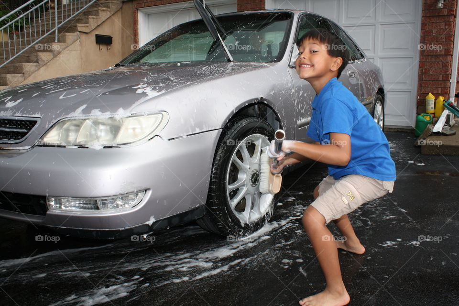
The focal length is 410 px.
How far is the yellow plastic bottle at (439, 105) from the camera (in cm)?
636.7
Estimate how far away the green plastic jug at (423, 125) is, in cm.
615.2
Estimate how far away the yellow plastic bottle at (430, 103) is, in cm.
644.1
